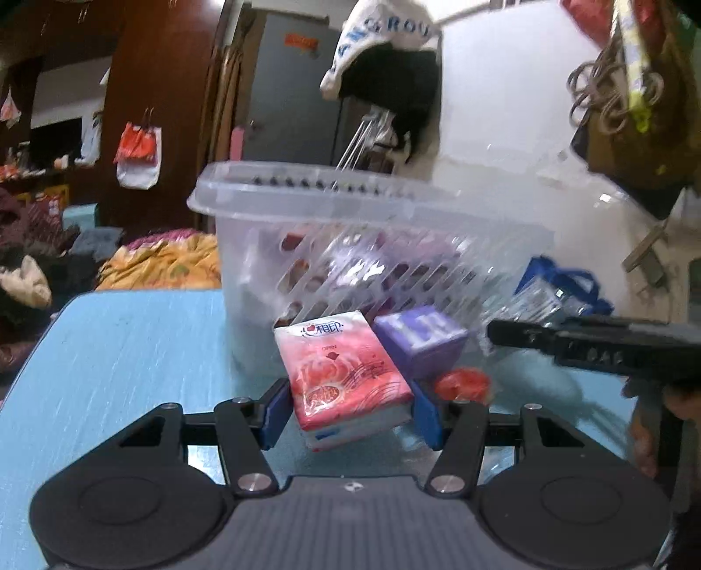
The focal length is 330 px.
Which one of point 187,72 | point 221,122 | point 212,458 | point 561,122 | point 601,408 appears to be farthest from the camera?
point 221,122

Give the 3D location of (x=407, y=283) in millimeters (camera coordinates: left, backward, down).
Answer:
(-39, -220, -19)

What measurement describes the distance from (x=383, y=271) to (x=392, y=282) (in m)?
0.013

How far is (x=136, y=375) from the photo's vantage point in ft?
0.632

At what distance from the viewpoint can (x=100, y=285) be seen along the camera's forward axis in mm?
854

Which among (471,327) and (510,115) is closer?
(471,327)

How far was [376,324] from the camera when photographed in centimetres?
20.0

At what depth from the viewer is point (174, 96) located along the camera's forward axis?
164.1 centimetres

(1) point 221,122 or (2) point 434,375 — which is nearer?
(2) point 434,375

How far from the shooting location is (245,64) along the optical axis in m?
2.009

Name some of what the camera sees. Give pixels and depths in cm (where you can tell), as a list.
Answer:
- blue table (122,342): 21.8 cm
- clear plastic basket (350,219)
- pink tissue pack (345,373)
- purple box (420,340): 18.4 cm

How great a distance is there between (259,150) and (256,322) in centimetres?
258.1

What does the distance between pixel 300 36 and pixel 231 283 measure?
2.808 m

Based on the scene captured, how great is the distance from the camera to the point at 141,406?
0.171 meters

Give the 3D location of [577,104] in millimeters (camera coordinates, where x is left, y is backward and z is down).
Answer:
(-463, -440, -422)

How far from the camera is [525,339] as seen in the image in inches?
7.16

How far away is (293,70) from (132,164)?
1.432 meters

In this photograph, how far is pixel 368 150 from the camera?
1747 mm
